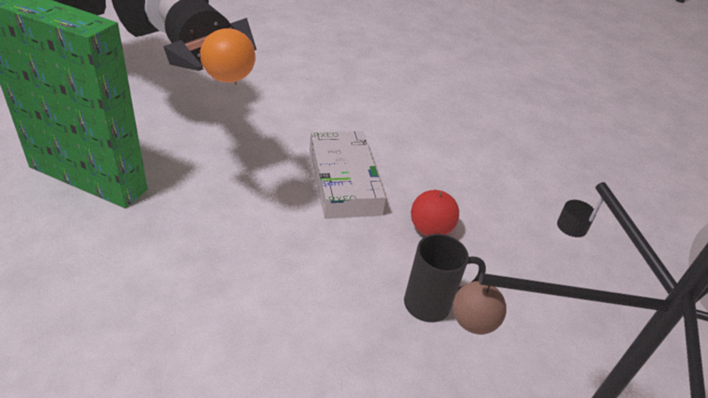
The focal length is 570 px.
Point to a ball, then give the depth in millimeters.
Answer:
(479, 308), 412 millimeters

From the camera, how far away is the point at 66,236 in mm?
824

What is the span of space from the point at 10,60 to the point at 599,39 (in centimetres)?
139.1

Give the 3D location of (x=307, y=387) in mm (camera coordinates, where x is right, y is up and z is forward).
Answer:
(-56, -228, 687)

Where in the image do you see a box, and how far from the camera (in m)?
(346,174), 0.933 m

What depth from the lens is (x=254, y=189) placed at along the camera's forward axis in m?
0.943

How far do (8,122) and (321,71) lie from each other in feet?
2.015

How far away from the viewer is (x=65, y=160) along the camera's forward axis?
2.848 feet

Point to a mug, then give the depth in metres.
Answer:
(434, 283), 0.726 metres

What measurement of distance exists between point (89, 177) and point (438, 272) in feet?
1.792

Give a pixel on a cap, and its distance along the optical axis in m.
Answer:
(575, 218), 0.497 m

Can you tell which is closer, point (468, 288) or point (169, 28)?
point (468, 288)

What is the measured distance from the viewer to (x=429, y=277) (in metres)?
0.723

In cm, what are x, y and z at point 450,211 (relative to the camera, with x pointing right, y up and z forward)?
(14.5, -1.9, 86.1)

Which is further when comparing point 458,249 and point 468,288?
point 458,249

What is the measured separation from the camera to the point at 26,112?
836mm

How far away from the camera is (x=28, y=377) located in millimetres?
659

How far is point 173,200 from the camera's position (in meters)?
0.902

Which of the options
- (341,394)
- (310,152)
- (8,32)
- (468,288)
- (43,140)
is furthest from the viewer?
(310,152)

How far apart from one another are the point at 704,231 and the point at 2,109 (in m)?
1.103

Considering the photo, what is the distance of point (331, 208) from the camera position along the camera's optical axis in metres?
0.895
